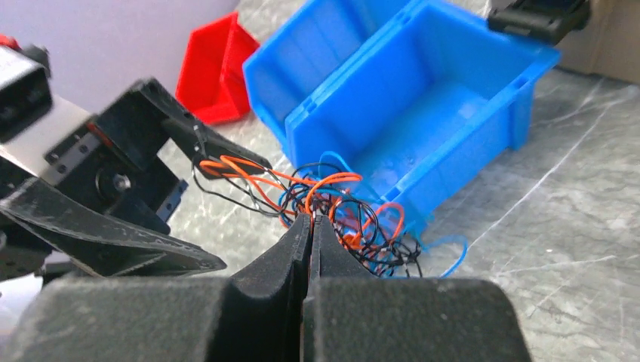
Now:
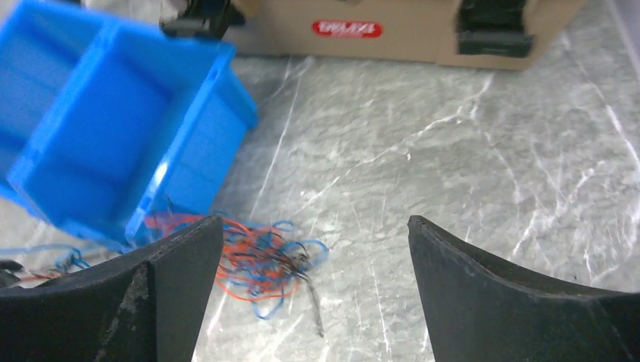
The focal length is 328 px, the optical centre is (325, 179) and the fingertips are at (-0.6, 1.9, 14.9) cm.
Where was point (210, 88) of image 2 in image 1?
[510, 98]
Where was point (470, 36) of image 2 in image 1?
out of view
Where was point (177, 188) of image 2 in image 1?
[421, 189]
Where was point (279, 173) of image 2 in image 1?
[527, 214]
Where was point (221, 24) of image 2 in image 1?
[565, 27]
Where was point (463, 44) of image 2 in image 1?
out of view
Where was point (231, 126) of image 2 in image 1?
[495, 141]
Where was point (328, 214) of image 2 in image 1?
[577, 294]
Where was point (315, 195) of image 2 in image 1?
[568, 262]
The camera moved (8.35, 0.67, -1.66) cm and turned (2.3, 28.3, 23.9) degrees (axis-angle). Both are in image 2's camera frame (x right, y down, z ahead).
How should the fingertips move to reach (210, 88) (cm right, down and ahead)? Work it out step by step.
Same point in image 1: (510, 98)
Lens distortion: small
With the camera's turn undone = (510, 98) rotated by (-2.3, -28.3, -23.9) degrees = (296, 91)
Shift in x = 296 - 210 = 86 px
Pixels from centre = 296 - 325 = -29 px
Depth = (focal length * move right - pixels from centre * move ahead) / shift = (328 * 8.35 - (-29) * (-1.66)) / 86 = (2738.8 - 48.14) / 86 = 2690.66 / 86 = 31.3 cm
Right of the camera = (x - centre x) * depth / focal length = (210 - 325) * 31.3 / 328 = -11.0 cm
Down from the camera = (y - centre y) * depth / focal length = (88 - 179) * 31.3 / 328 = -8.7 cm
Offset = (right, down, depth) - fingertips = (-11.0, -8.7, 31.3) - (-0.6, 1.9, 14.9) = (-10.4, -10.6, 16.4) cm
Between the fingers? no
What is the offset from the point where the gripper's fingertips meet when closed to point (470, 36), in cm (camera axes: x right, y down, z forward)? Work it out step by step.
Same point in image 1: out of view, so can't triangulate
Estimated depth: about 23.9 cm
Right of the camera = (x - centre x) * depth / focal length = (470 - 325) * 23.9 / 328 = 10.6 cm
Down from the camera = (y - centre y) * depth / focal length = (36 - 179) * 23.9 / 328 = -10.4 cm
Offset = (right, down, depth) - fingertips = (10.6, -10.4, 23.9) - (-0.6, 1.9, 14.9) = (11.2, -12.3, 9.0) cm
Between the fingers? no
